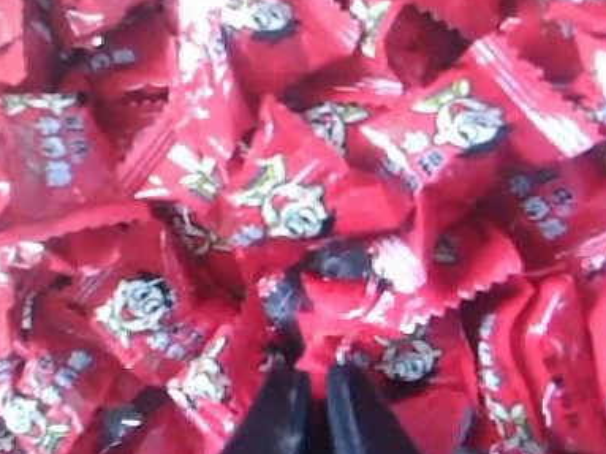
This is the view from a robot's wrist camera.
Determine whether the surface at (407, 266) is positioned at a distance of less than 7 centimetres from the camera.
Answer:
No.
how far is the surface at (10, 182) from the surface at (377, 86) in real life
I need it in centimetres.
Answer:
They're about 6.8 centimetres apart.
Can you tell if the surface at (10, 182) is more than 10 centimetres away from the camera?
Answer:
Yes.
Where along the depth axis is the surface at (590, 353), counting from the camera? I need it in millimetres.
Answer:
130 millimetres or so.
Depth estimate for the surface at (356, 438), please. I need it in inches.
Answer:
Close to 3.6 inches.
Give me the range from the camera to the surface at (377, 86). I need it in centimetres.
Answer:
Looks like 13.8 centimetres.
